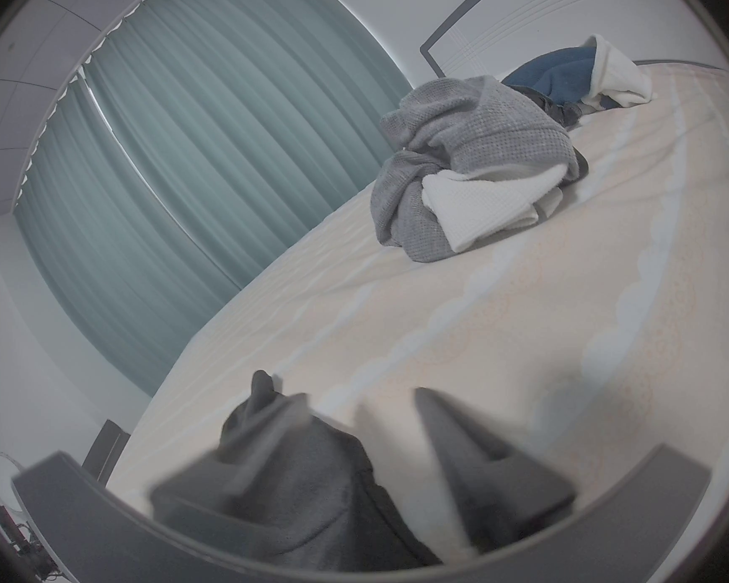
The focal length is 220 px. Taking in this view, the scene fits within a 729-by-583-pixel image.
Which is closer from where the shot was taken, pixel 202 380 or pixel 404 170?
pixel 404 170

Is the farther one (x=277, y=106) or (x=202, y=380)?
(x=277, y=106)

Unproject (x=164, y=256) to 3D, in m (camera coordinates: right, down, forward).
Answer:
(-1.317, -0.217, 1.087)

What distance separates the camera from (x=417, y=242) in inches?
7.08

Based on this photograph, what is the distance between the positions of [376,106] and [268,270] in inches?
47.40

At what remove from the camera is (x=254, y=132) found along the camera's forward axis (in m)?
0.975

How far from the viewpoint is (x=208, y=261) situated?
1.190 m

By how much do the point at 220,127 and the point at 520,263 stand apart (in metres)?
1.534

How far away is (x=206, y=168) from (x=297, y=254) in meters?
0.991

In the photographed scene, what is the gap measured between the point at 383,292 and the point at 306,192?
4.026 ft

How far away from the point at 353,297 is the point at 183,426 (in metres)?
0.315

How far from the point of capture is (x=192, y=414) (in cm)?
23.8

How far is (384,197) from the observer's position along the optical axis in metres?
0.237

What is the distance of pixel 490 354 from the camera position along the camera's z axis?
88mm

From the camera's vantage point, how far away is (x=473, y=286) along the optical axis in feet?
0.402

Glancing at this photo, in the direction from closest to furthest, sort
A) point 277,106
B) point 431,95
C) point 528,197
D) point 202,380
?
point 528,197
point 431,95
point 202,380
point 277,106

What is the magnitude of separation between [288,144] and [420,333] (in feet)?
4.460

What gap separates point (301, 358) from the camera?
18.1cm

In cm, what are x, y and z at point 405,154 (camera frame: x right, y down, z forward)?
(4.6, -15.0, 21.2)

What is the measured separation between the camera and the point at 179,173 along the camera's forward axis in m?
0.934

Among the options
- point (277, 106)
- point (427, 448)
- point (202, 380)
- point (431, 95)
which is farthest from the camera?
point (277, 106)

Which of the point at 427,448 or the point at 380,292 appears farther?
the point at 380,292

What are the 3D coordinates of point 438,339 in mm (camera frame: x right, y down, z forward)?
(40, 26, 113)
